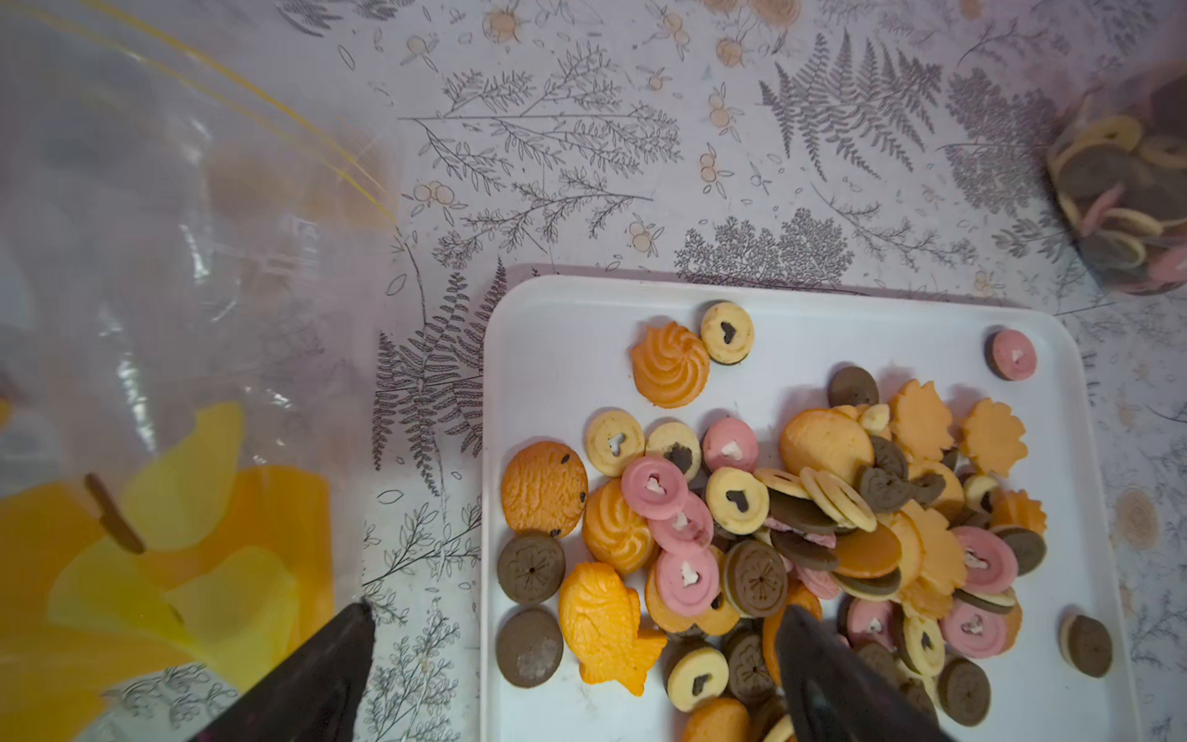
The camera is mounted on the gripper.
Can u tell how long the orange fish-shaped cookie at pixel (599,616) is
6.1 centimeters
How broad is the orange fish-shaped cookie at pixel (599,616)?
3.4 centimeters
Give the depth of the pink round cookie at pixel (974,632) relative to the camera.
22.4 centimeters
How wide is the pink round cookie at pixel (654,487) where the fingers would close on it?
2.9 centimeters
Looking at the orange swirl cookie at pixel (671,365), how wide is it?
3.8 centimeters
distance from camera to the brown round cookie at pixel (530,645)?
18.0 centimeters
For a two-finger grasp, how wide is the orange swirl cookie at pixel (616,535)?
2.7 centimeters
